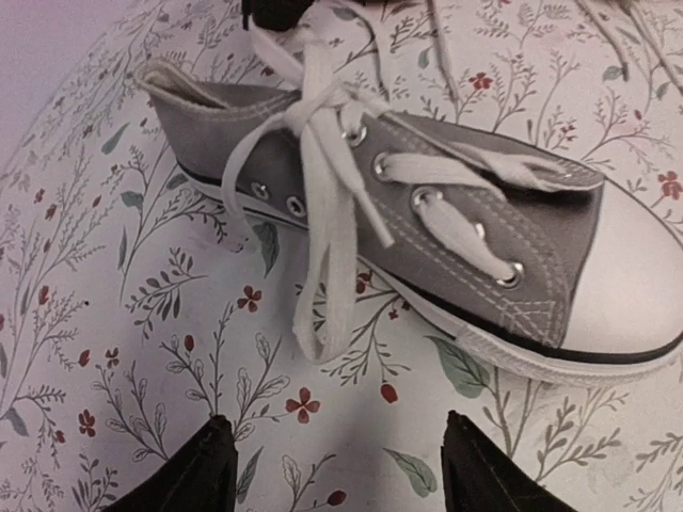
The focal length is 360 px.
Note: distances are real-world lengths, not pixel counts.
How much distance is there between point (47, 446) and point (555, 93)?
1.245 ft

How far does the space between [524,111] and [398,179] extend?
117 mm

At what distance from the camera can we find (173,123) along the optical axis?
143mm

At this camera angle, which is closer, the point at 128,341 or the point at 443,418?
the point at 443,418

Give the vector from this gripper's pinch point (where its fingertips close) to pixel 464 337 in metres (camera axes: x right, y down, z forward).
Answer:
(0.043, -0.022, 0.025)

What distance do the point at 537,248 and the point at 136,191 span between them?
0.742 feet

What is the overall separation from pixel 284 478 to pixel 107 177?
22.9 cm

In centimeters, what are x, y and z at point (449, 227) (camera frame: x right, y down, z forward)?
(3.2, -0.7, 10.1)

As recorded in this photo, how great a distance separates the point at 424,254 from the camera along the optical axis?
0.108m

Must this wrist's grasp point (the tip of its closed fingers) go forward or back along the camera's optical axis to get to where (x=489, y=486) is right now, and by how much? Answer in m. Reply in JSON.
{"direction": "back", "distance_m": 0.032}

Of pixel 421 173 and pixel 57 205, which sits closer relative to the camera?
pixel 421 173

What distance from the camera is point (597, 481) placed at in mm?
101

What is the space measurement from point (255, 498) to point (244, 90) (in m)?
0.176

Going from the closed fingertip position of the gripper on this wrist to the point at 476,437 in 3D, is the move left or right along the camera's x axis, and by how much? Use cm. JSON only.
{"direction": "right", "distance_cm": 3.3}

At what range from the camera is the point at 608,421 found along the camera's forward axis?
10.9 cm

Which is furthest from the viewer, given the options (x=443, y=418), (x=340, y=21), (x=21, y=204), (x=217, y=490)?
(x=21, y=204)

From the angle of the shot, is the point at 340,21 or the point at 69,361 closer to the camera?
the point at 69,361

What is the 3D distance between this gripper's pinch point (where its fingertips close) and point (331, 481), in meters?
0.054

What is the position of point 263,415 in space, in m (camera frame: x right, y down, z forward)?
(-0.032, 0.071, 0.143)

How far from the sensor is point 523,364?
0.107 meters

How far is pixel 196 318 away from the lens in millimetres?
167

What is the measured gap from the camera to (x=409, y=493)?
0.391ft

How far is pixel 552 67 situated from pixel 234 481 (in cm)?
25.8

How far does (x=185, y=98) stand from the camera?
0.456ft

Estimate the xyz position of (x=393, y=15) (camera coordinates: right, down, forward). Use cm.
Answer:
(3.9, -16.8, 22.1)

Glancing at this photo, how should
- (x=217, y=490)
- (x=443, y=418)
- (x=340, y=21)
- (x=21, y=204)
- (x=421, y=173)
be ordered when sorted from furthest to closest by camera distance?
(x=21, y=204) → (x=340, y=21) → (x=443, y=418) → (x=421, y=173) → (x=217, y=490)

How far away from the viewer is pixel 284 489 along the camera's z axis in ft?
0.424
